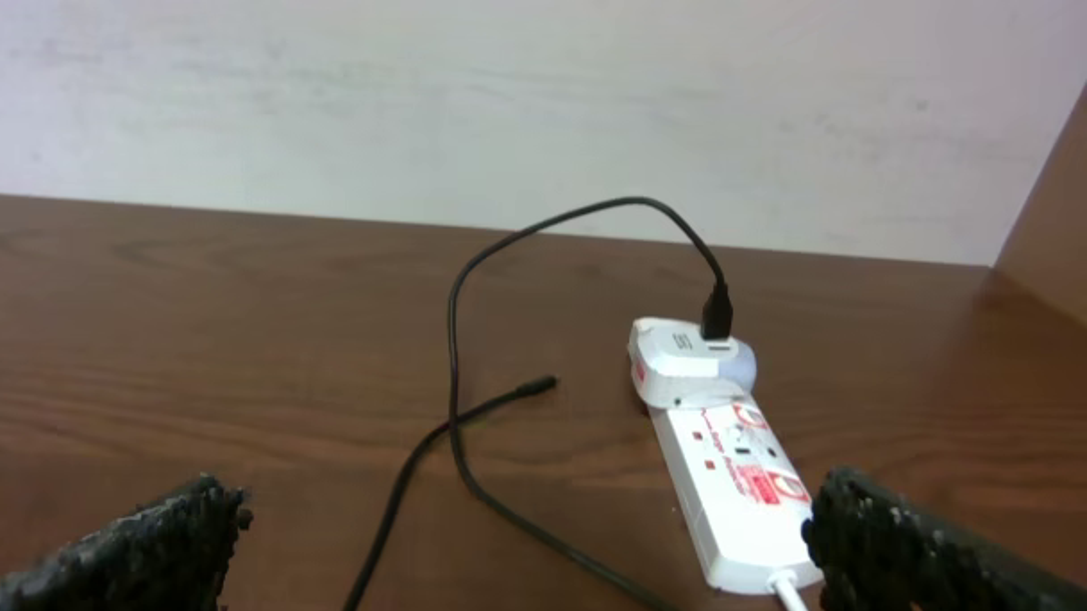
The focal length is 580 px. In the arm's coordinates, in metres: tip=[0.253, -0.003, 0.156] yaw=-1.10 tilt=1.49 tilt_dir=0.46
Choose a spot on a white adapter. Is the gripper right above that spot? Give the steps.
White adapter: at (742, 497)
Where the gripper would land: below the image
Offset right in the image ~ 0.123 m
Offset up in the image ~ 0.143 m
Image right, in the arm's axes = (cos(yaw), sin(yaw)) = (cos(-1.10), sin(-1.10)) = (0.454, -0.891)
Image up, in the arm's axes = (-sin(yaw), cos(yaw)) = (0.891, 0.454)
Move = offset right * image right + offset up * image up = 0.123 * (0.454, -0.891) + 0.143 * (0.891, 0.454) = (0.183, -0.045) m
New position = tip + move = (0.253, -0.003) + (0.183, -0.045) = (0.436, -0.048) m
Distance to move = sqrt(0.183**2 + (-0.045)**2) = 0.188 m
Lined up (within 0.02 m)? 0.188 >= 0.02, so no
